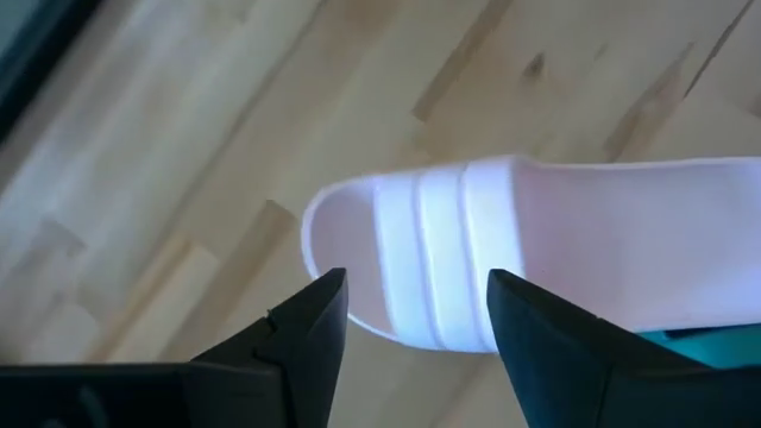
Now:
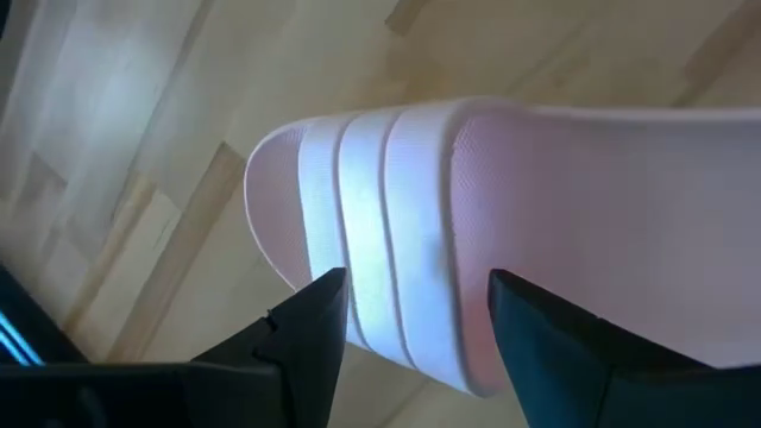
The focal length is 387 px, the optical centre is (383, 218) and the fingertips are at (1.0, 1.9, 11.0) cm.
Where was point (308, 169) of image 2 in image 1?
[389, 209]
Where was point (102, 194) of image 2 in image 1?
[126, 256]
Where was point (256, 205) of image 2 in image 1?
[318, 245]
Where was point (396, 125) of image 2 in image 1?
[467, 172]
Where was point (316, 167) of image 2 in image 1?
[398, 206]
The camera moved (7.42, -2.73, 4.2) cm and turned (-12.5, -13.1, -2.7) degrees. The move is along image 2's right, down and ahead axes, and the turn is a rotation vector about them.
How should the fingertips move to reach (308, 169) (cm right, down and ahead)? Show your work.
In image 1: (389, 209)
Lens distortion: small
With the camera's turn undone = (389, 209) rotated by (12.5, 13.1, 2.7) degrees = (484, 123)
Shift in x = 484 - 308 = 176 px
Pixels from centre = 484 - 383 = 101 px
Depth = (focal length * move right - pixels from centre * move ahead) / shift = (387 * 7.42 - 101 * 4.2) / 176 = (2871.54 - 424.2) / 176 = 2447.34 / 176 = 13.9 cm
Right of the camera = (x - centre x) * depth / focal length = (308 - 383) * 13.9 / 387 = -2.7 cm
Down from the camera = (y - centre y) * depth / focal length = (169 - 218) * 13.9 / 387 = -1.8 cm
From the fingertips = (right, down, depth) - fingertips = (-2.7, -1.8, 13.9) - (1.0, 1.9, 11.0) = (-3.7, -3.7, 2.9) cm
Would the fingertips close on that exact spot? no
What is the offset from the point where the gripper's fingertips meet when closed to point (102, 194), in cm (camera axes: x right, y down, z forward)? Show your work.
In image 1: (126, 256)
Lens distortion: small
With the camera's turn undone = (126, 256) rotated by (12.5, 13.1, 2.7) degrees = (238, 162)
Shift in x = 238 - 102 = 136 px
Pixels from centre = 238 - 383 = -145 px
Depth = (focal length * move right - pixels from centre * move ahead) / shift = (387 * 7.42 - (-145) * 4.2) / 136 = (2871.54 - (-609)) / 136 = 3480.54 / 136 = 25.6 cm
Right of the camera: about -18.9 cm
Down from the camera: about -1.6 cm
From the fingertips = (right, down, depth) - fingertips = (-18.9, -1.6, 25.6) - (1.0, 1.9, 11.0) = (-19.9, -3.5, 14.6) cm
Would the fingertips close on that exact spot? no
